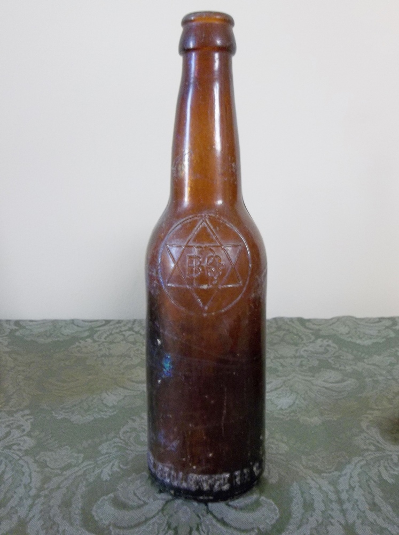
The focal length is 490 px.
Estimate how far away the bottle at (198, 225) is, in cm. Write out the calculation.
Opposite edges: (207, 12), (204, 499)
Physical size: about 25.7 cm
Size in pixels = sqrt((207 - 204)^2 + (499 - 12)^2) = 487 px
Distance = focal length * physical size / size in pixels = 490 * 25.7 / 487 = 25.9 cm
